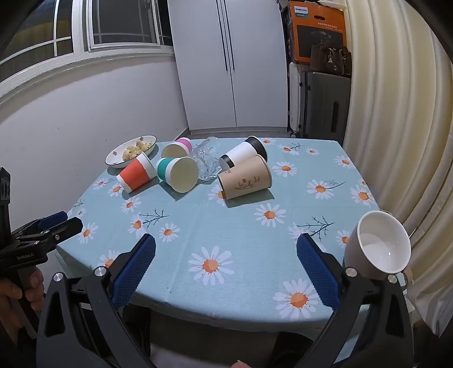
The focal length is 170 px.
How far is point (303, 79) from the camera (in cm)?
96.0
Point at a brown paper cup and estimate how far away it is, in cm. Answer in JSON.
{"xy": [250, 175], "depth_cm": 30.6}
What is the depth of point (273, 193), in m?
0.338
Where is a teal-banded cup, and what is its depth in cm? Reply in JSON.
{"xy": [180, 173], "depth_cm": 34.8}
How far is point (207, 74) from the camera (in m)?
1.342
